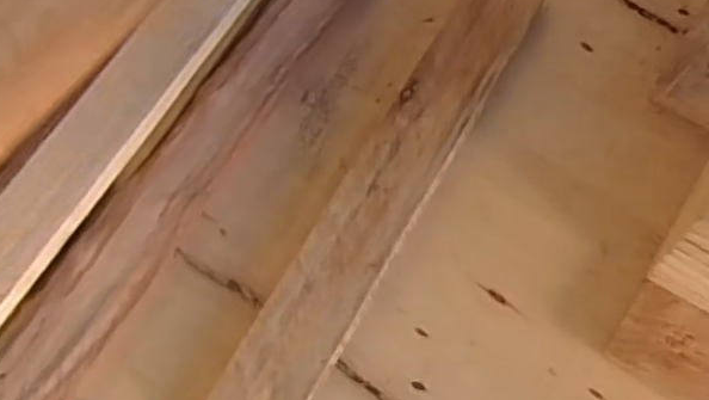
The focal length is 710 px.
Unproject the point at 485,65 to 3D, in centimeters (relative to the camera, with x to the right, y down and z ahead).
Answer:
(8.3, -8.4, 43.8)

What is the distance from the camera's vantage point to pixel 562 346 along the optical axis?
38.7cm

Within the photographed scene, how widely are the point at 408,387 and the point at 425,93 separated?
0.176 m

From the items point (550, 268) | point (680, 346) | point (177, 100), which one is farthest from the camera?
point (177, 100)

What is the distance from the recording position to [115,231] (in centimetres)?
43.9

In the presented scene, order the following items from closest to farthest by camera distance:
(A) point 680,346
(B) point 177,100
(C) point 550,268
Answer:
(A) point 680,346, (C) point 550,268, (B) point 177,100

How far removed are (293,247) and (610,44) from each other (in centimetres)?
23.9

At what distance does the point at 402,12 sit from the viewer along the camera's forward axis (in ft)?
1.575

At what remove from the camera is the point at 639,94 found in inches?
16.84

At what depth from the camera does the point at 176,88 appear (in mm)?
453

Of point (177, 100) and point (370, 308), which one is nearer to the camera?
point (370, 308)

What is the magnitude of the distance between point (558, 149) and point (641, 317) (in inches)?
4.50

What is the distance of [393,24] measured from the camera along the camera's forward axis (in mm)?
478

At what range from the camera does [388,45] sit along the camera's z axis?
474mm

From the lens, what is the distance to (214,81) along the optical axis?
1.494ft

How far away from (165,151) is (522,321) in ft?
0.761

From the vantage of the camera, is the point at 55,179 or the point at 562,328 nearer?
the point at 562,328

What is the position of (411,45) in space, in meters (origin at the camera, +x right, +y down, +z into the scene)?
(0.039, -0.101, 0.469)

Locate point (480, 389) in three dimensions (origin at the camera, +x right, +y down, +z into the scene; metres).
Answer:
(0.071, 0.107, 0.388)

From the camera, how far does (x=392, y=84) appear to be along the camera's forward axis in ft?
1.517

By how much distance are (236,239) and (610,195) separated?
8.96 inches

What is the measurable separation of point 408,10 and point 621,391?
0.279 m

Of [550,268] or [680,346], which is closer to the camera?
[680,346]
